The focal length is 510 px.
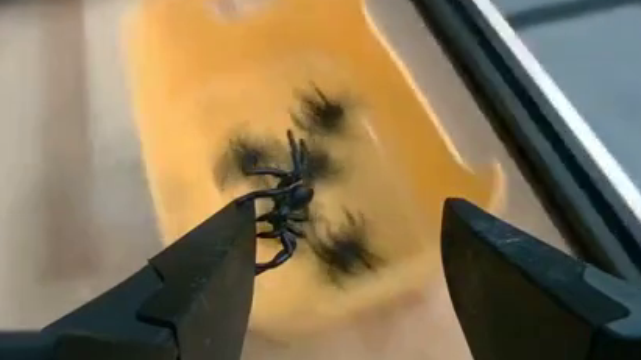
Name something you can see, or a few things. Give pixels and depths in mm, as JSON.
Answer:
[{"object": "black spider trinket", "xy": [279, 211], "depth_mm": 212}, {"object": "orange bin", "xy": [279, 158], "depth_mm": 226}]

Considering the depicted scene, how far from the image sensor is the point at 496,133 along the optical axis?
23.4 centimetres

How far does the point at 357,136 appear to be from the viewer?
230 mm

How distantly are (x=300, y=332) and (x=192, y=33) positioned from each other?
0.450ft

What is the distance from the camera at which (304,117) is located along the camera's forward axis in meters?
0.236

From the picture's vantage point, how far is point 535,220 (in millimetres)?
211

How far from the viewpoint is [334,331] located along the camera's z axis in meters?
0.193

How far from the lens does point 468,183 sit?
0.171 metres

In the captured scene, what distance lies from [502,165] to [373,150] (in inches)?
2.27

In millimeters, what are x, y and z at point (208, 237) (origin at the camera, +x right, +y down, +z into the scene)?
(-19, 10, 86)

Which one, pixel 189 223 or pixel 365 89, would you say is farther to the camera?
pixel 365 89

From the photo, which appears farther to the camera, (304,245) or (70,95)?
(70,95)

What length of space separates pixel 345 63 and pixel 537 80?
8.8cm

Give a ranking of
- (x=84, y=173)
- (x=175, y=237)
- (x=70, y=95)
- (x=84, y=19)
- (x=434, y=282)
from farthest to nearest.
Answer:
(x=84, y=19) > (x=70, y=95) > (x=84, y=173) > (x=434, y=282) > (x=175, y=237)

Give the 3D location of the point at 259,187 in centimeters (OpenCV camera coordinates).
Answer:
(-2.6, 0.3, 21.9)

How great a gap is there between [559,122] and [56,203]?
0.731 feet

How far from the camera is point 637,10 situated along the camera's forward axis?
1446mm

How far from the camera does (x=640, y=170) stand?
1.170 metres
